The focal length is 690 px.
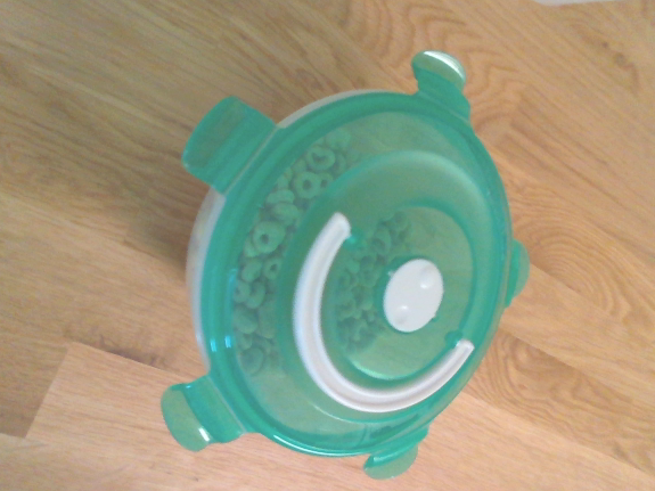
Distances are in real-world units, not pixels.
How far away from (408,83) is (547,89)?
109 millimetres

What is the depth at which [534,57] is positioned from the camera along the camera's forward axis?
441 mm

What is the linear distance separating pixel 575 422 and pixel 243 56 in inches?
14.56

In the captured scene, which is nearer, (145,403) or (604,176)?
(145,403)

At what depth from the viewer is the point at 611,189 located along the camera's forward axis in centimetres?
50.3

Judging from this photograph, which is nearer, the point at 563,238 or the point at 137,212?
the point at 137,212

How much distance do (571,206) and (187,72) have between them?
289mm

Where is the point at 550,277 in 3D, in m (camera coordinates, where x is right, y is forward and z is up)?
(0.156, 0.488, -0.022)

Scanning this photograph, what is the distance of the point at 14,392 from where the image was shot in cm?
32.1

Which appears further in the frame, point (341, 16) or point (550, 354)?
point (550, 354)

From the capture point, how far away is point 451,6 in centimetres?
40.8

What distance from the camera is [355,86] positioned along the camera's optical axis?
1.255 ft

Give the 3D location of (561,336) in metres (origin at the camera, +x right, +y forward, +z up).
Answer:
(0.168, 0.503, -0.065)

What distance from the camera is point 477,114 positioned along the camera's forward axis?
0.429 meters

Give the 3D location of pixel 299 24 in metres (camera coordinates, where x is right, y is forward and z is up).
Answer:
(-0.015, 0.361, 0.116)

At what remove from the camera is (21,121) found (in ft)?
0.989

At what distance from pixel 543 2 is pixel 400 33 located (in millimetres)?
105

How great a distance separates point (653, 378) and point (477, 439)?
0.185 m

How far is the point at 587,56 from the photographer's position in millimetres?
463

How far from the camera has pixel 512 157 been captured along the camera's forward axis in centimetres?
45.2
